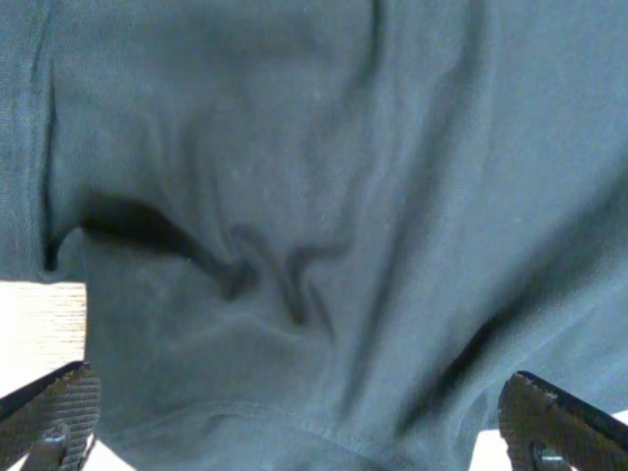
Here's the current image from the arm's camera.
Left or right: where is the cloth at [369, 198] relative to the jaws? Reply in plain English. That's right.
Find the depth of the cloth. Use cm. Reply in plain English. It's 20.6 centimetres away.
